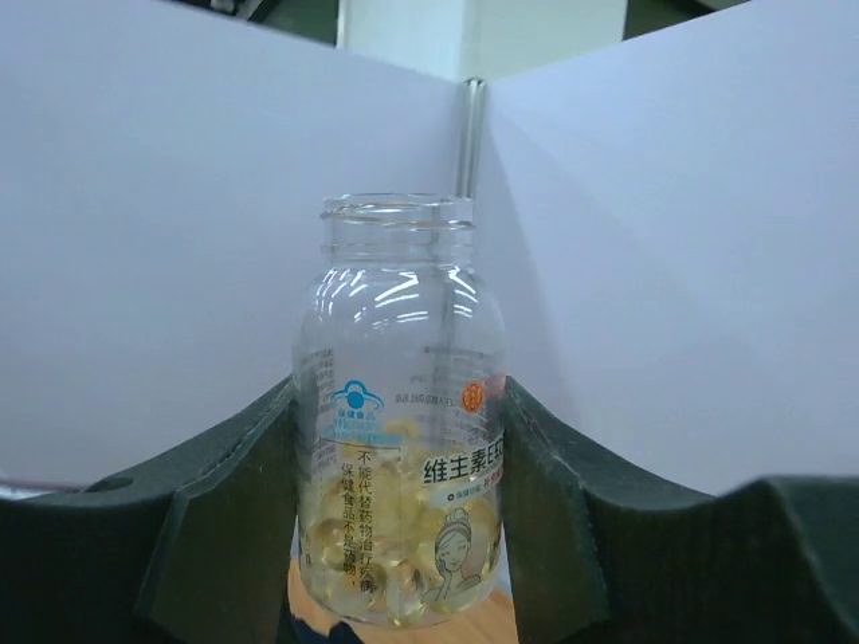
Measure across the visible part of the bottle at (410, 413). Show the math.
Actual span ≈ 4.5 cm
Edges: (298, 413), (501, 413)
Apparent span = 501 - 298 = 203 px
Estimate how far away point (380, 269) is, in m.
0.109
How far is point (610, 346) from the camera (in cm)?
72.4
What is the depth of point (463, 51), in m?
1.076
